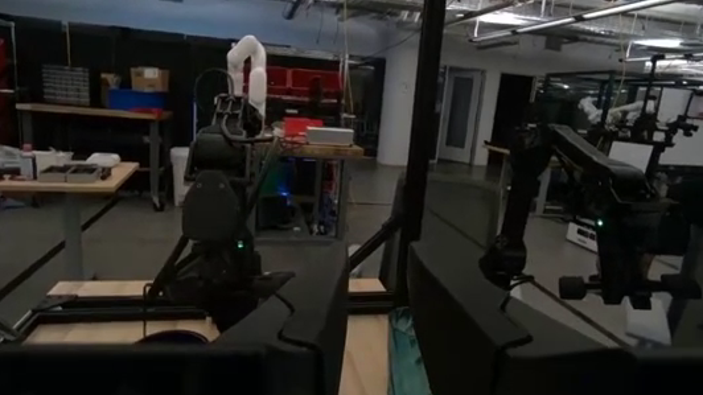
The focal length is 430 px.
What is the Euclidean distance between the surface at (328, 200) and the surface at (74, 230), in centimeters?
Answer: 183.8 cm
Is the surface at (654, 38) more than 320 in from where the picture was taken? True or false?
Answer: false
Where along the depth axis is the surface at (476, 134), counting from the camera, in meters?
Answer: 5.685 m
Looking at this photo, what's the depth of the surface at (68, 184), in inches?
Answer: 80.8 in
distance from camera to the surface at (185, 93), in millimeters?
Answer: 4477 mm
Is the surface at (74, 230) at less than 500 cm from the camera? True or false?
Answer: true
